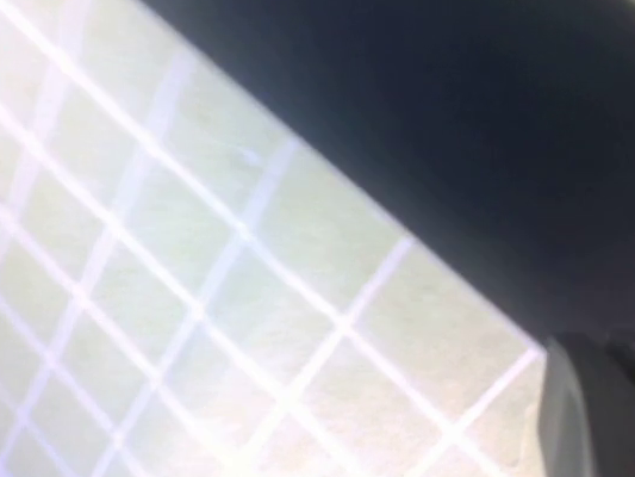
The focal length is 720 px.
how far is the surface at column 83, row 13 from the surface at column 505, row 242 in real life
18.1 cm.
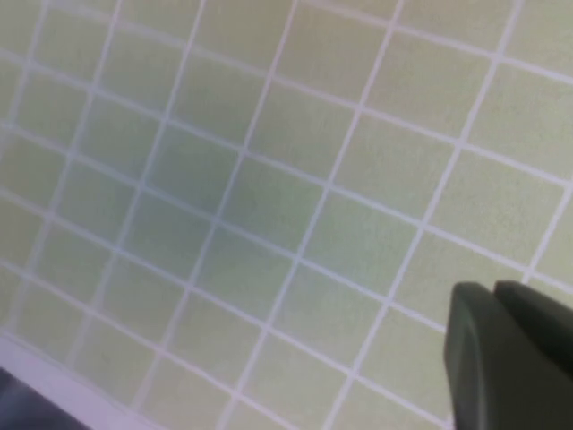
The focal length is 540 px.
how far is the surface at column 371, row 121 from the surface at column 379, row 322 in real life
9.7 cm.
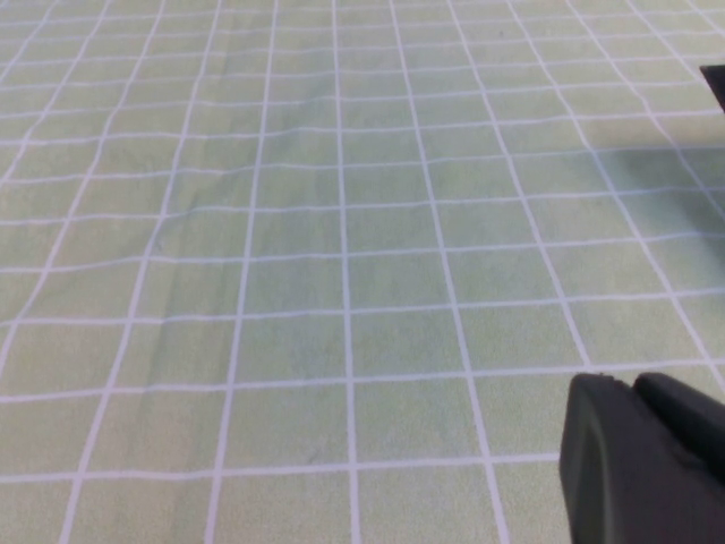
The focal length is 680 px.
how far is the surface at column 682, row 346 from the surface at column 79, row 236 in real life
29.6 cm.
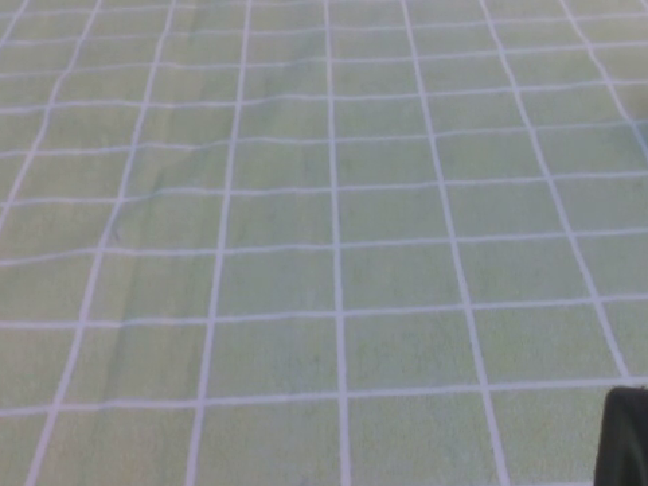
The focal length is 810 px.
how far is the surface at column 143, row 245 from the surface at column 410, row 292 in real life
11.8 cm.
